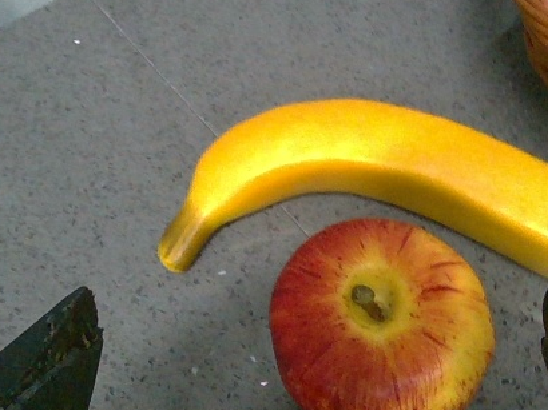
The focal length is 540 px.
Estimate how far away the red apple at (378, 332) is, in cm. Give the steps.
True size ~ 6.3 cm
Edges: (282, 271), (474, 394)
Apparent size = sqrt((474 - 282)**2 + (394 - 271)**2) = 228 px
Distance = focal length * true size / apparent size = 540 * 6.3 / 228 = 14.9 cm
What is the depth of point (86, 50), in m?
0.332
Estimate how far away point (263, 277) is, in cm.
22.8
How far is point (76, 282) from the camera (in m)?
0.236
